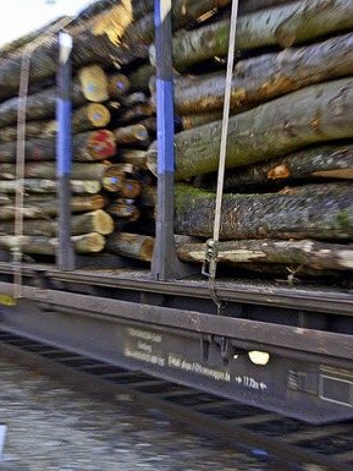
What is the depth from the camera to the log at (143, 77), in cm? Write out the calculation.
Edge pixels: (128, 75), (154, 75)
Physical size parallel to the image plane: about 23.2 cm
Size in pixels = 154 - 128 = 26 px
Focal length: about 660 px
Depth = focal length * physical size / size in pixels = 660 * 23.2 / 26 = 588.9 cm
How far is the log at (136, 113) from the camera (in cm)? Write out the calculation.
Edge pixels: (116, 121), (155, 106)
Physical size parallel to the image plane: about 36.6 cm
Size in pixels = sqrt((155 - 116)^2 + (121 - 106)^2) = 42 px
Depth = focal length * physical size / size in pixels = 660 * 36.6 / 42 = 575.1 cm
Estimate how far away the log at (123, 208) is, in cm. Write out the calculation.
Edge pixels: (107, 206), (140, 213)
Physical size parallel to the image plane: about 29.8 cm
Size in pixels = sqrt((140 - 107)^2 + (213 - 206)^2) = 34 px
Depth = focal length * physical size / size in pixels = 660 * 29.8 / 34 = 578.5 cm
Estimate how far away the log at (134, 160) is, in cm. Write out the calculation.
Edge pixels: (118, 157), (148, 160)
Physical size parallel to the image plane: about 27.1 cm
Size in pixels = sqrt((148 - 118)^2 + (160 - 157)^2) = 30 px
Depth = focal length * physical size / size in pixels = 660 * 27.1 / 30 = 596.2 cm
